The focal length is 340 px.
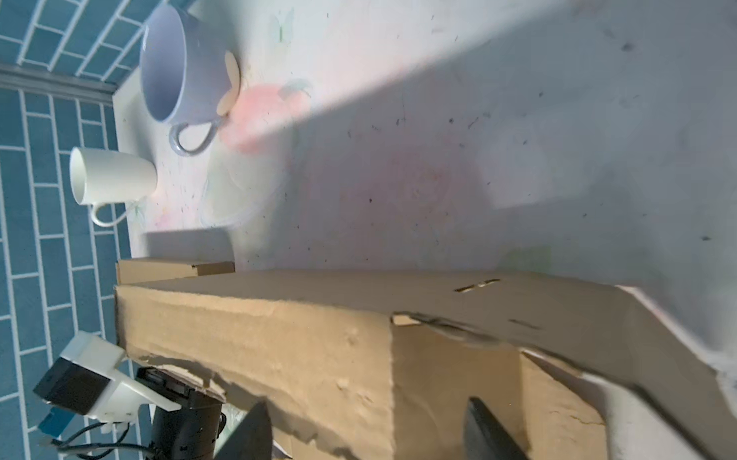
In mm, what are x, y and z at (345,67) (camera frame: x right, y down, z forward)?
(-21, -143, 316)

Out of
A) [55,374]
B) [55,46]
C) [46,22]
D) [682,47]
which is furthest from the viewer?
[55,46]

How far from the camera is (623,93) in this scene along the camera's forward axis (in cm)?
19.8

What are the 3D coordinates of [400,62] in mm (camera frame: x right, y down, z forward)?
(27, -131, 282)

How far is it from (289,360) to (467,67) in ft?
0.74

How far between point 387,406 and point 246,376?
2.95 inches

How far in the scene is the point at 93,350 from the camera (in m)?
0.25

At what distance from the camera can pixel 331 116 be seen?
33.1 cm

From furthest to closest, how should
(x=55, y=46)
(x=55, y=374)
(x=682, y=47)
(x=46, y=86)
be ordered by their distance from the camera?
(x=46, y=86)
(x=55, y=46)
(x=55, y=374)
(x=682, y=47)

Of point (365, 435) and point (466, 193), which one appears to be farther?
point (466, 193)

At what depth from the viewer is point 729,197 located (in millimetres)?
175

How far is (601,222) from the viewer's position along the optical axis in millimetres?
208

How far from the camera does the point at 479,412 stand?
8.7 cm

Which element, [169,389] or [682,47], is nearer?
[682,47]

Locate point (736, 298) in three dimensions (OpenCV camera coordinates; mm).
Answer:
(188, 32, 176)

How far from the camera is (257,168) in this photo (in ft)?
1.34

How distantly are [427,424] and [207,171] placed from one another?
466mm

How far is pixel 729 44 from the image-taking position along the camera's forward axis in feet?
0.56

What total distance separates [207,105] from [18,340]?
1.879 ft

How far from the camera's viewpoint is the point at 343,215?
331 mm

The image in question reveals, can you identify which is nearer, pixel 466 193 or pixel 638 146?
pixel 638 146

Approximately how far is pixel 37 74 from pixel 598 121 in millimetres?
902

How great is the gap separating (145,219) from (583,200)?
0.69 m
